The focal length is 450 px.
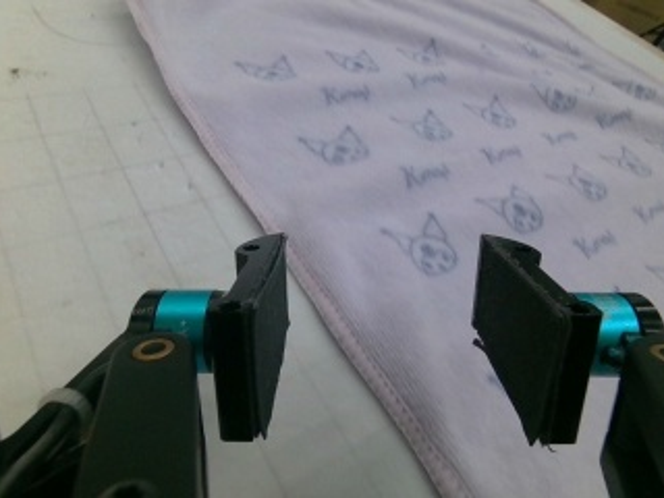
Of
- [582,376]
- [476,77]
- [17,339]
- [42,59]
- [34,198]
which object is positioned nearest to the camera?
[582,376]

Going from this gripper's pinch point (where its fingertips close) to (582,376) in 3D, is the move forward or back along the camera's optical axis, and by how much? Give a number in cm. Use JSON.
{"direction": "back", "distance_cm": 4.1}

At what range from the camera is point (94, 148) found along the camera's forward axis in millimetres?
164

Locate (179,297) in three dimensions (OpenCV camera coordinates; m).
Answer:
(-0.027, 0.009, 0.080)

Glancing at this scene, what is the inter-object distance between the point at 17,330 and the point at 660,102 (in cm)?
41.4

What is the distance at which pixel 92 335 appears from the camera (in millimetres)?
121

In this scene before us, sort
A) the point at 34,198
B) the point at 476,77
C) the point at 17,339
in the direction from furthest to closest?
1. the point at 476,77
2. the point at 34,198
3. the point at 17,339

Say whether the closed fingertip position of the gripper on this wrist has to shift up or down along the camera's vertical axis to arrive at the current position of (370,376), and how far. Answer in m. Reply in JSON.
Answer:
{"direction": "down", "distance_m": 0.030}

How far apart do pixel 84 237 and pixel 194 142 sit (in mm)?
59

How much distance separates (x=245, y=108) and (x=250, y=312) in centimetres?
14.9

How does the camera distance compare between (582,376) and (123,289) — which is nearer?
(582,376)

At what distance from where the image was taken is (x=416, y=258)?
168mm

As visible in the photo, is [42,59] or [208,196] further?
[42,59]

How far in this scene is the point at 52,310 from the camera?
0.402 feet

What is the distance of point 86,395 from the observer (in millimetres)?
67

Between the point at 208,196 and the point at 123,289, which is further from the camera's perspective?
the point at 208,196

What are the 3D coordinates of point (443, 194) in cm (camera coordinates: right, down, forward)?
(4.8, -2.4, 19.6)

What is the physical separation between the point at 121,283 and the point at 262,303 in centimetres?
7.5

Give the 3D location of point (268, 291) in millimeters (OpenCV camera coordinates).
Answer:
(-11, 8, 82)

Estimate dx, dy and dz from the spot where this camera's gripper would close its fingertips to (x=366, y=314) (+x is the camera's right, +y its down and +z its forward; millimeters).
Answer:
(0, 14, 33)

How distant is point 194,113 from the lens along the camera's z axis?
0.189m

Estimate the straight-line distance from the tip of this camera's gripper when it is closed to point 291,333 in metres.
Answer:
0.037

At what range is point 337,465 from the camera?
4.53 inches

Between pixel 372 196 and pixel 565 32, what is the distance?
1.042 feet

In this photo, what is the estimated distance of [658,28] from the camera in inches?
88.07

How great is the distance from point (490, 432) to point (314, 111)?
154 mm

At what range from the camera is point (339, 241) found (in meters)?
0.164
